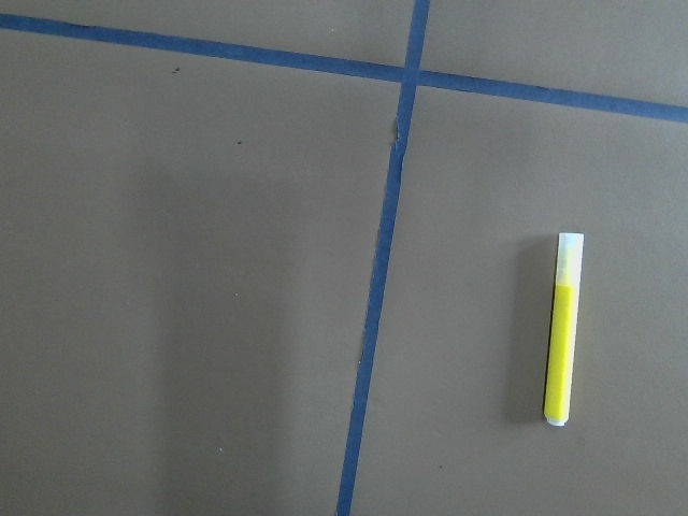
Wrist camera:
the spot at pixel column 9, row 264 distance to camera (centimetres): 35.4
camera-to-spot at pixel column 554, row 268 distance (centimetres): 34.7
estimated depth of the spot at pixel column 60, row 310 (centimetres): 35.6
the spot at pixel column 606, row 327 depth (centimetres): 35.0
